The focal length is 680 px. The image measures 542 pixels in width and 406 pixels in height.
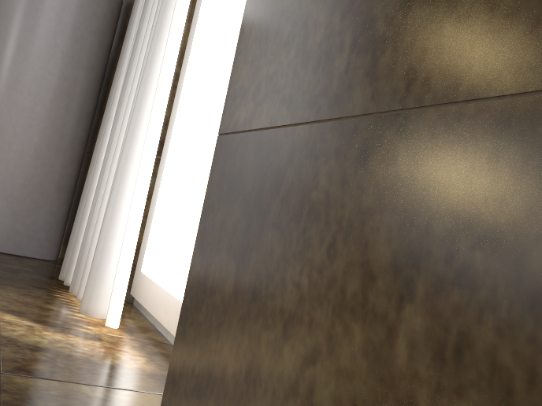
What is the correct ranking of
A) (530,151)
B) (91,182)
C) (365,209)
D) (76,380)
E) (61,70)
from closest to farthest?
(530,151)
(365,209)
(76,380)
(91,182)
(61,70)

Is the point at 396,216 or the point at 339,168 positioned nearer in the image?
the point at 396,216

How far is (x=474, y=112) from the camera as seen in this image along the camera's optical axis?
44cm

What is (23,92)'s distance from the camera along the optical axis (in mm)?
1980

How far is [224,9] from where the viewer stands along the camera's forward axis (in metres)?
1.76

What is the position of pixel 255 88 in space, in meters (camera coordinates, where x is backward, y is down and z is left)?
(-0.83, -0.14, 0.02)

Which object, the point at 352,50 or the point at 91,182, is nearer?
the point at 352,50

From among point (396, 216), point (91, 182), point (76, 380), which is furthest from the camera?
point (91, 182)

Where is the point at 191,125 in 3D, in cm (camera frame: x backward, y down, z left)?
(-170, -19, 20)

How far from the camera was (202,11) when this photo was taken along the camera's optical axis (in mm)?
1643

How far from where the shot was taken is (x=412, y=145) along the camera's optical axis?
1.63 feet

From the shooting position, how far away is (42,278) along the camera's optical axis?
176 centimetres

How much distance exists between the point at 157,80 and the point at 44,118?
886 millimetres

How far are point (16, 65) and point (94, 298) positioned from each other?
1.03m

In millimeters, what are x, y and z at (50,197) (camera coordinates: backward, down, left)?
(-2096, -13, 678)

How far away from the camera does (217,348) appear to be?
778mm

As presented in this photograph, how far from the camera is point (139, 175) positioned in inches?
48.2

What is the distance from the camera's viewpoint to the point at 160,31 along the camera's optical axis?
126 centimetres

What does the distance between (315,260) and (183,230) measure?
3.86ft

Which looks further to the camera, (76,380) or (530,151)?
(76,380)

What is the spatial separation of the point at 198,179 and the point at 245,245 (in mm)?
1017

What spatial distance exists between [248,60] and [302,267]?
1.16ft

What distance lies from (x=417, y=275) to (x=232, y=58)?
4.55 ft
